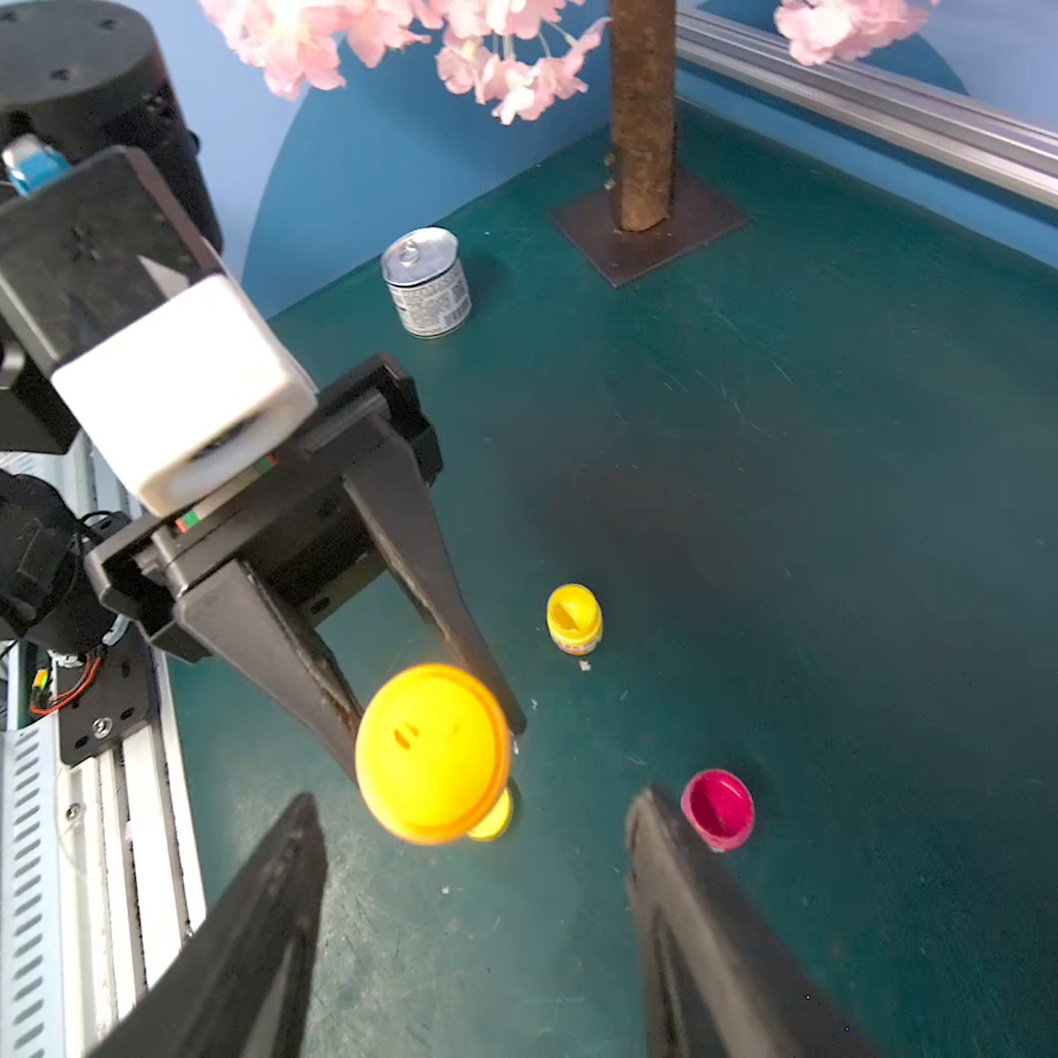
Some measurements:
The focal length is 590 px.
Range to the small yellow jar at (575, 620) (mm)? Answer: 366 mm from the camera.
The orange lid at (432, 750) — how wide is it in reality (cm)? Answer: My estimate is 3.4 cm.
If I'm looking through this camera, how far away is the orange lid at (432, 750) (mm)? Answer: I'd estimate 125 mm.
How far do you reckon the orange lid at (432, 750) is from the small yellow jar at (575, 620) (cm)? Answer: Estimated: 25.3 cm.
